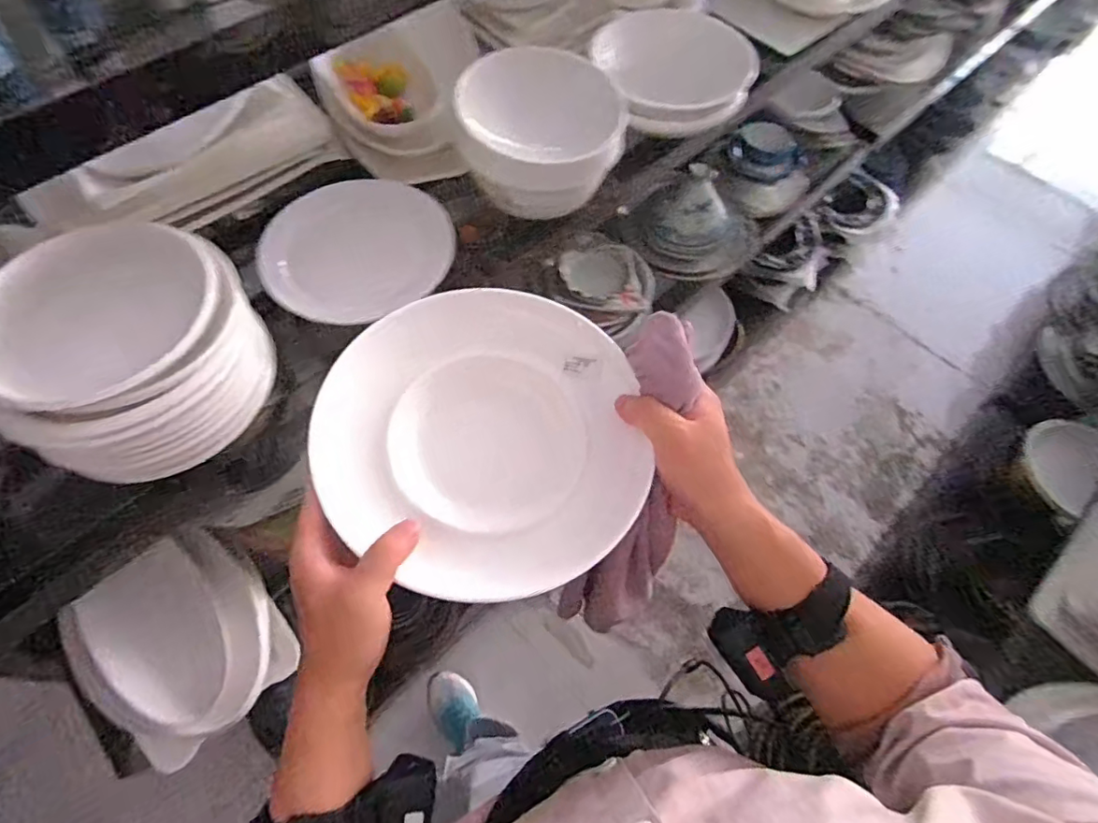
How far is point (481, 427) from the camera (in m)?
0.407
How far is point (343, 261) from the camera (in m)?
0.724
